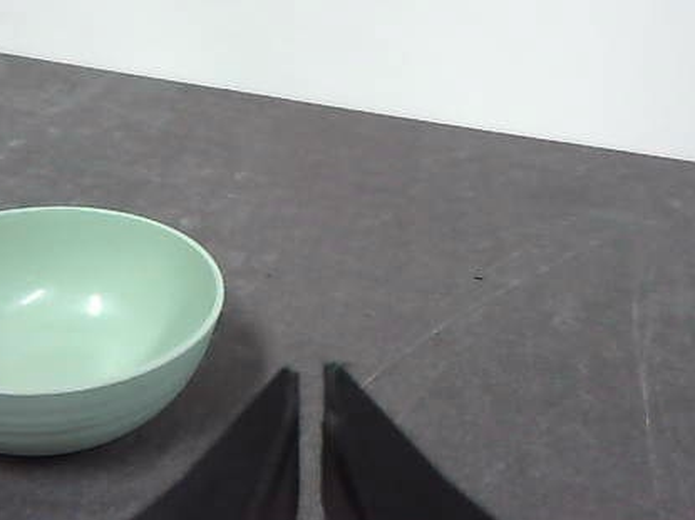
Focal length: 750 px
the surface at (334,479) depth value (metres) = 0.105
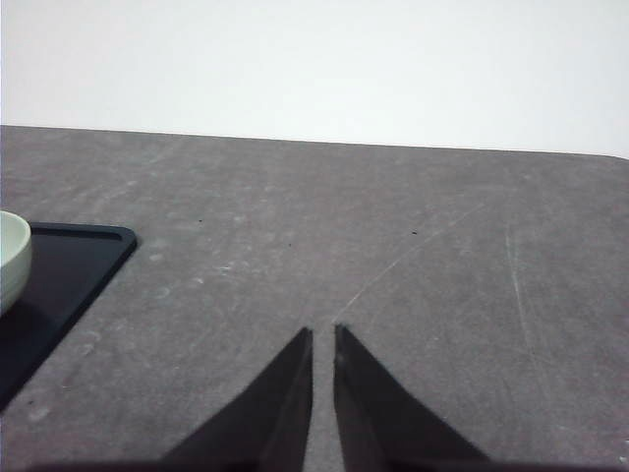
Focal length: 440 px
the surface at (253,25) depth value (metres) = 0.655
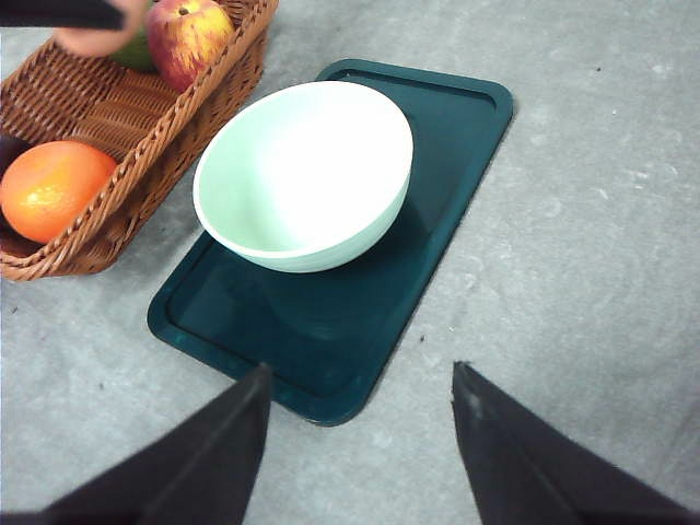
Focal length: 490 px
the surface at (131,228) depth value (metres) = 0.360
